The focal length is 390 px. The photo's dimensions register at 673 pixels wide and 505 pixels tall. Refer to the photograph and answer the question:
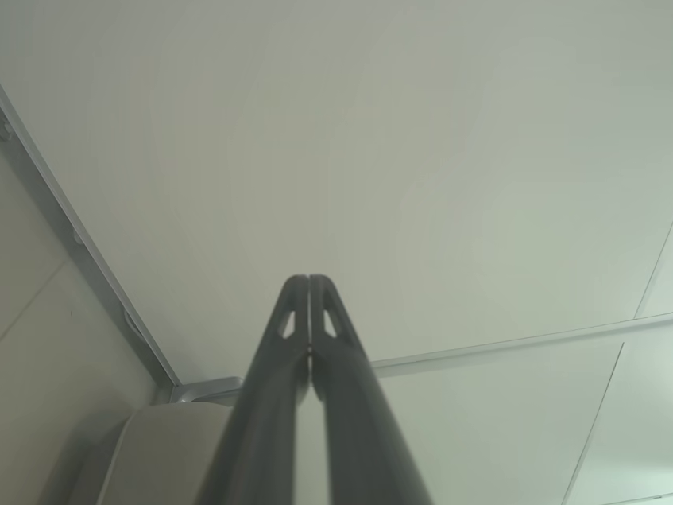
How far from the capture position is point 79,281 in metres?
0.75

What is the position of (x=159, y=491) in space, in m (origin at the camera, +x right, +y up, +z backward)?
(-0.257, -0.347, -0.560)

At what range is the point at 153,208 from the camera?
681 mm

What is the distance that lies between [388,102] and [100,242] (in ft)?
1.93

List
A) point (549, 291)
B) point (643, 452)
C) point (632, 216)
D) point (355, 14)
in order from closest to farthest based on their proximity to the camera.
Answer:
point (355, 14) → point (632, 216) → point (549, 291) → point (643, 452)

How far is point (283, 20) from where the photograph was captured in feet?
1.65

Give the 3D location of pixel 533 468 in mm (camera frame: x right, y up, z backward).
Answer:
(602, -663, -1244)

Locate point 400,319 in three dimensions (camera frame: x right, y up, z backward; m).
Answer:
(0.138, -0.147, -0.879)

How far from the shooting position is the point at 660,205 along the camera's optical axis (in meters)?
0.69

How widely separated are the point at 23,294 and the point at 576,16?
0.93 metres

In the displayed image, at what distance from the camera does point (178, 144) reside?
608 mm

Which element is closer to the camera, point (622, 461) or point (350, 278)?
point (350, 278)

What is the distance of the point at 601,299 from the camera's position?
0.83m

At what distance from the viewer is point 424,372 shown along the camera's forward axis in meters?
0.96

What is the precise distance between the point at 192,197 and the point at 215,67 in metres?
0.23

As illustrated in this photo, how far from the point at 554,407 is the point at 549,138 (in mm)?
761

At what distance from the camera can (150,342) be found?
2.971ft

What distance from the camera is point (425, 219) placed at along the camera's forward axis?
718 mm

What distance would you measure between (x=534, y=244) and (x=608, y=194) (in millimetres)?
145

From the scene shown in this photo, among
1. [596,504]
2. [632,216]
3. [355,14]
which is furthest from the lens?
[596,504]

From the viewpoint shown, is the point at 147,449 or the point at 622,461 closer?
the point at 147,449

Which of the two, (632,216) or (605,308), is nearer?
(632,216)

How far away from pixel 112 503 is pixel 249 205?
19.53 inches
